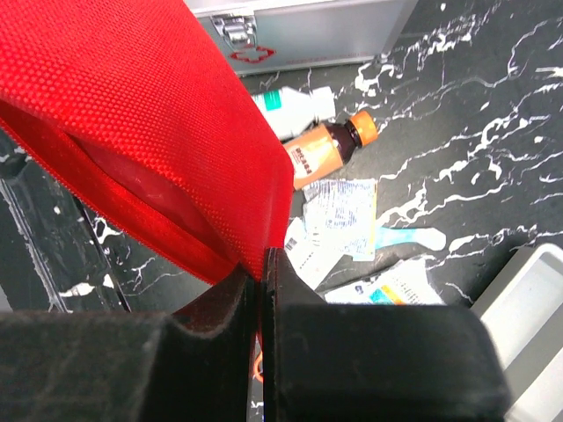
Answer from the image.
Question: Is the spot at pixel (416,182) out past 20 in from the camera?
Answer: No

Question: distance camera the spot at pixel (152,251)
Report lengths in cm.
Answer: 35.9 cm

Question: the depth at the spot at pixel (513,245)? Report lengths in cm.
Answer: 33.1 cm

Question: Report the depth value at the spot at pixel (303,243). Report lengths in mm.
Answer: 344 mm

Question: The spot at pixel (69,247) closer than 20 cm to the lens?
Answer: No

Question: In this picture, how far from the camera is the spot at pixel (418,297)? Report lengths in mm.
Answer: 322 mm

